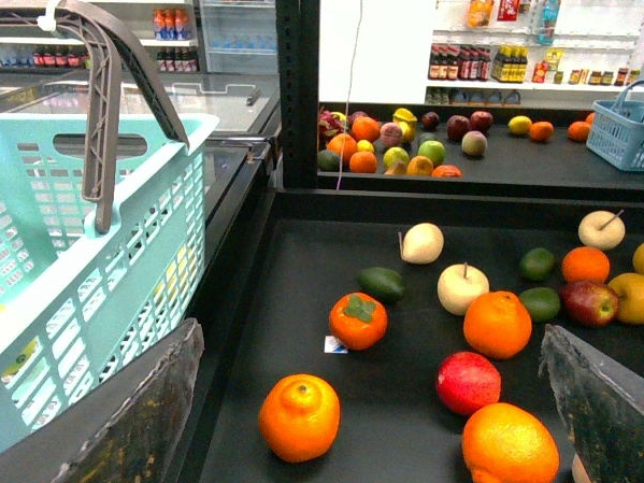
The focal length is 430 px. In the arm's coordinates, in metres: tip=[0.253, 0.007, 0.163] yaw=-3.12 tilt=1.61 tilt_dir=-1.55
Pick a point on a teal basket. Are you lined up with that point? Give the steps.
Teal basket: pixel (98, 254)
Spot straight below the gripper: below the picture
Offset right in the picture ≈ -0.137 m
Offset up in the picture ≈ 0.128 m
Picture right, in the arm's axes = (cos(yaw), sin(yaw)) = (cos(-3.12), sin(-3.12)) = (-1.000, -0.022)
Picture up, in the arm's axes = (-sin(yaw), cos(yaw)) = (0.022, -1.000)
Move = offset right · picture right + offset up · picture up = -0.137 · (-1.000, -0.022) + 0.128 · (0.022, -1.000) = (0.140, -0.125) m
Goal = tip + move = (0.253, 0.007) + (0.140, -0.125) = (0.393, -0.118) m
Length of the move = √(0.140² + (-0.125)²) = 0.188 m
Lined up (within 0.02 m)? 0.188 ≥ 0.02, so no
